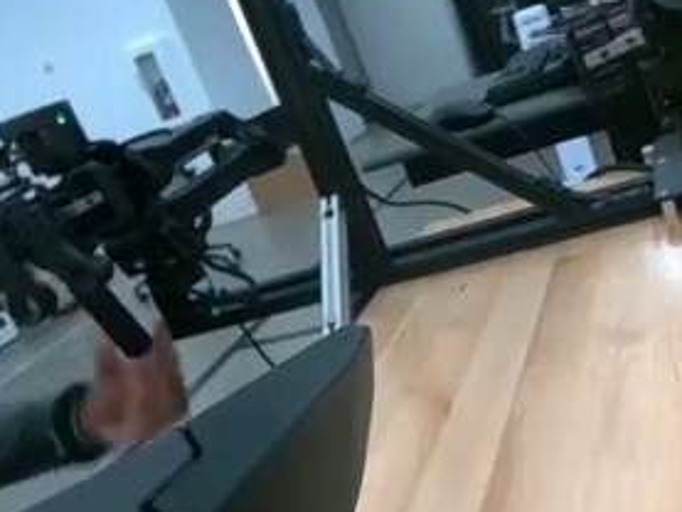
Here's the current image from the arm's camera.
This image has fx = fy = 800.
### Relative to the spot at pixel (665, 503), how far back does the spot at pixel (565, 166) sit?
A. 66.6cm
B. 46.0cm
A. 66.6cm

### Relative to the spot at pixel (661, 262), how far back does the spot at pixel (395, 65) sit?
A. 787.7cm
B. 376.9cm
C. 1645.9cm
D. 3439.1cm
B. 376.9cm

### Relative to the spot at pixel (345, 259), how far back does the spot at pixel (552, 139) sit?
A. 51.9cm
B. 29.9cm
B. 29.9cm

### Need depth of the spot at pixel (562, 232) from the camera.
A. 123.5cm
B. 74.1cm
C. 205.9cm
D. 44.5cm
B. 74.1cm

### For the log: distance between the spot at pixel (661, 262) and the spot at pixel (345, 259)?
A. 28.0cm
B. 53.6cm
A. 28.0cm

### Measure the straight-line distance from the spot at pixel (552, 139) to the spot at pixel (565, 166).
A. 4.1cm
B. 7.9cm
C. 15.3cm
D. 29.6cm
A. 4.1cm

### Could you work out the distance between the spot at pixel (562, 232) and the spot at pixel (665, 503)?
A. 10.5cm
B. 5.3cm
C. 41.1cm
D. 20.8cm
C. 41.1cm

